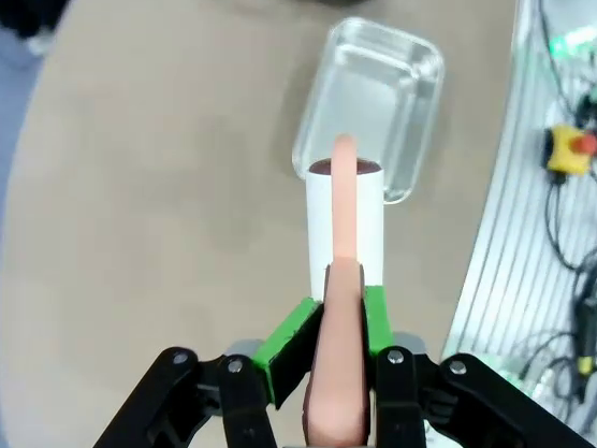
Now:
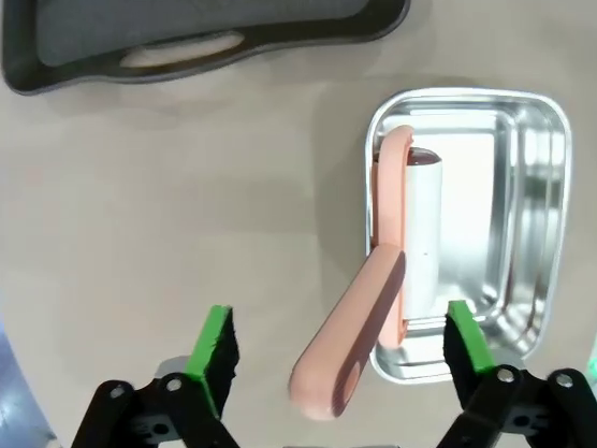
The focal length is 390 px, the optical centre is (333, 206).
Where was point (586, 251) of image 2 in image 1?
[458, 181]
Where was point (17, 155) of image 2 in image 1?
out of view
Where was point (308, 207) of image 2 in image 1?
[283, 77]
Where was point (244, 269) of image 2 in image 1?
[231, 100]
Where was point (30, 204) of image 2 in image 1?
[114, 24]
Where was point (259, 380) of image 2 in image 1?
[203, 188]
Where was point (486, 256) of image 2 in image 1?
[383, 149]
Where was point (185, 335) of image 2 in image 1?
[170, 135]
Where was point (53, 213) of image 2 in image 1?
[127, 33]
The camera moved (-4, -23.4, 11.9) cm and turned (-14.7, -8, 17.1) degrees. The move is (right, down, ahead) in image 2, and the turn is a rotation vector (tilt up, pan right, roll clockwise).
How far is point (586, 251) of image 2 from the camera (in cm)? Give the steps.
Same point in image 1: (458, 181)
Lens distortion: too large to triangulate
Estimated depth ≈ 28.9 cm
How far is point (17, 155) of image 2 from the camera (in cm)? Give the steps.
Same point in image 1: out of view, so can't triangulate
Estimated depth ≈ 23.5 cm
